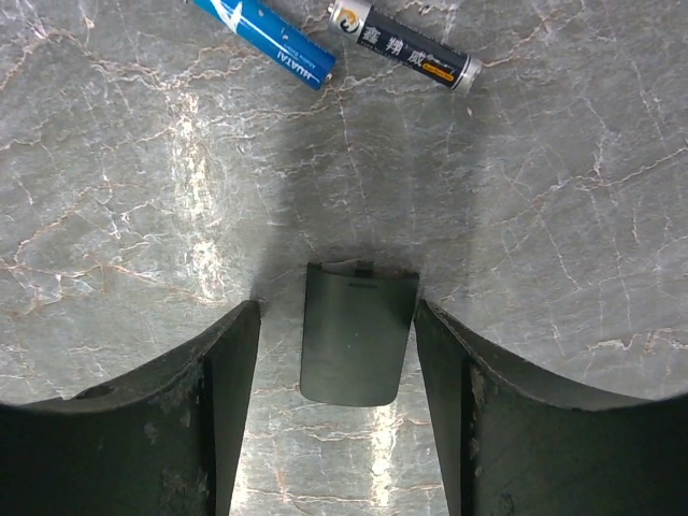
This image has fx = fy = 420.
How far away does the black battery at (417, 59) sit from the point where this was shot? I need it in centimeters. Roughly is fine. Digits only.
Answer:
11
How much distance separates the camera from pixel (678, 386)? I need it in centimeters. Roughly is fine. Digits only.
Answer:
17
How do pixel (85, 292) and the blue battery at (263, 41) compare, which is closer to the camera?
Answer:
blue battery at (263, 41)
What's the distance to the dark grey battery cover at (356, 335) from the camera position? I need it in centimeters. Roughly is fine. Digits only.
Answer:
15
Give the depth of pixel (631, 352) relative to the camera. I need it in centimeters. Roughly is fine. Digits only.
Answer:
16
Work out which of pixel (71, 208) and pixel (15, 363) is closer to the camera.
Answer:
pixel (71, 208)
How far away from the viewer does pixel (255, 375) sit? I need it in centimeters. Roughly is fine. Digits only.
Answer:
16
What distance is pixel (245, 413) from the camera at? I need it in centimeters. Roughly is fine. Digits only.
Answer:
13
